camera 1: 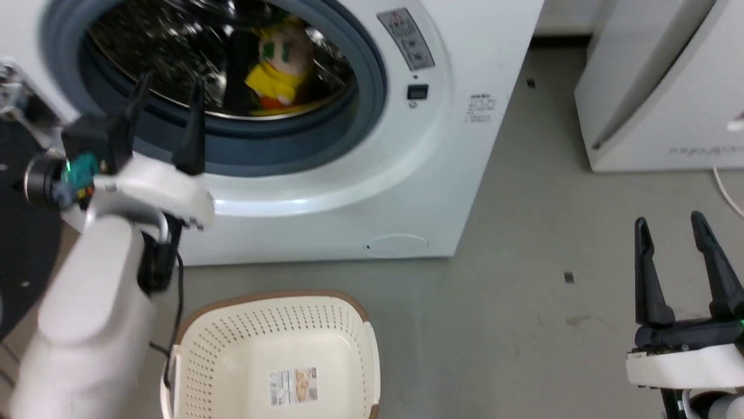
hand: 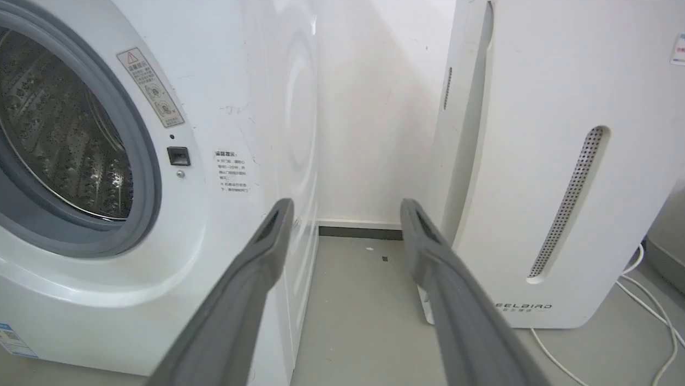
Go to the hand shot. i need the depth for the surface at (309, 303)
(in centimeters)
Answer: 71.8
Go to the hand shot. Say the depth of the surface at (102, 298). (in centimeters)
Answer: 41.5
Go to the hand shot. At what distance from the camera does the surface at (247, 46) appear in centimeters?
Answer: 23.5
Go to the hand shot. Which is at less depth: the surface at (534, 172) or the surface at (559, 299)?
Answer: surface at (534, 172)
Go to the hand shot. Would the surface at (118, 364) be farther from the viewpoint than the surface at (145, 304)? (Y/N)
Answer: Y.
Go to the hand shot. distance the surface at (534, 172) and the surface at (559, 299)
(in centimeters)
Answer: 34.3
